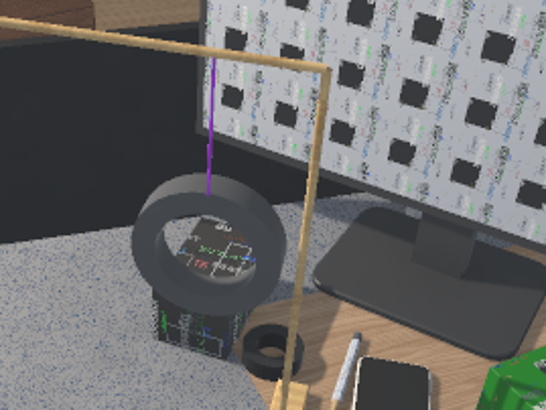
Measured from the camera, the spot at x=488, y=321 is 91.1 cm away.
Measured from the camera, the spot at x=35, y=224 is 126.5 cm away.
Measured from the camera, the spot at x=504, y=293 is 94.9 cm away.
Measured from the camera, the spot at x=137, y=78 is 118.9 cm away.
Measured from the camera, the spot at x=262, y=175 is 135.5 cm away.
Measured from the camera, the spot at x=532, y=92 is 81.5 cm away.
The spot at x=504, y=333 sits 89.8 cm from the camera.
